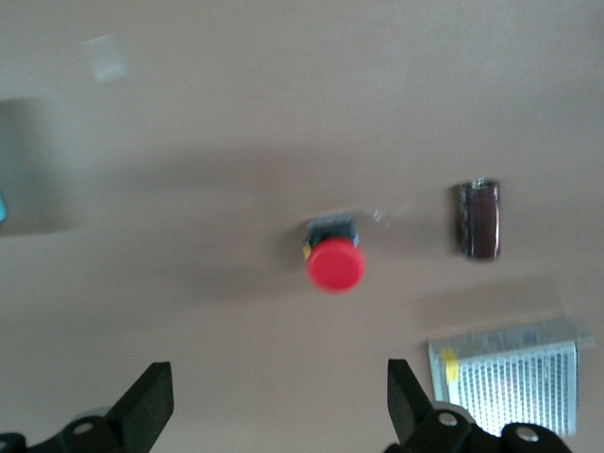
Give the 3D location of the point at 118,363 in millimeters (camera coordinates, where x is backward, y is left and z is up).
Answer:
(-363, 187, -133)

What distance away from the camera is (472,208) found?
28.4cm

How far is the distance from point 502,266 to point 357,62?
0.213 meters

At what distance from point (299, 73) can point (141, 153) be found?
0.142 m

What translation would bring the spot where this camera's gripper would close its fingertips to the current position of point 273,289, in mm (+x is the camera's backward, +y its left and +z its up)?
(-168, 18, 9)

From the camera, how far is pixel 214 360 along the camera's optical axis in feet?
1.178

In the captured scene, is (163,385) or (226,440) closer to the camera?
(163,385)

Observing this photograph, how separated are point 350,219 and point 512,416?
235 mm

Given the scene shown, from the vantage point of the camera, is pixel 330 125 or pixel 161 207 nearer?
pixel 330 125

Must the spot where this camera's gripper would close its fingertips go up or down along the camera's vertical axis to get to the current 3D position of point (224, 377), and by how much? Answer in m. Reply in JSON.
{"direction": "down", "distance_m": 0.086}

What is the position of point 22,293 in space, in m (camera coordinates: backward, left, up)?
(-0.340, 0.266, -0.059)

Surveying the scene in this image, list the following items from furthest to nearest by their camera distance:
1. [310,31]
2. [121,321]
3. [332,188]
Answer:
1. [121,321]
2. [332,188]
3. [310,31]

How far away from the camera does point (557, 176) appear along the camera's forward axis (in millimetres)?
293

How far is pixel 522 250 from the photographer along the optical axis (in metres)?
0.315

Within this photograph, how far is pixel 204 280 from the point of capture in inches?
13.05

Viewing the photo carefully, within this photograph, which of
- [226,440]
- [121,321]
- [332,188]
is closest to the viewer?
[332,188]

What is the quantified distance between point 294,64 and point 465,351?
0.919 ft

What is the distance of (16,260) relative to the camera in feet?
1.082

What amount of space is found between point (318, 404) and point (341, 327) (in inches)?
3.74

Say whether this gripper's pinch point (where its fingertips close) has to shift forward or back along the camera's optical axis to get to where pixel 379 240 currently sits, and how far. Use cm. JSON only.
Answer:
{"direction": "forward", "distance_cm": 15.1}

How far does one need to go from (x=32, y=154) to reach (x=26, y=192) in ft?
0.112

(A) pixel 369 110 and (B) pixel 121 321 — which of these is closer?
(A) pixel 369 110

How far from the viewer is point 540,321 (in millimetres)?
336

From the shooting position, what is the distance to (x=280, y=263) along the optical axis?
32.5cm

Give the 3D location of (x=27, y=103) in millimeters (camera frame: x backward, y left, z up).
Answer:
(-286, 218, 100)

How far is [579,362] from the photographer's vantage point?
0.350 metres

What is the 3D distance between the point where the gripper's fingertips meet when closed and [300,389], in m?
0.226
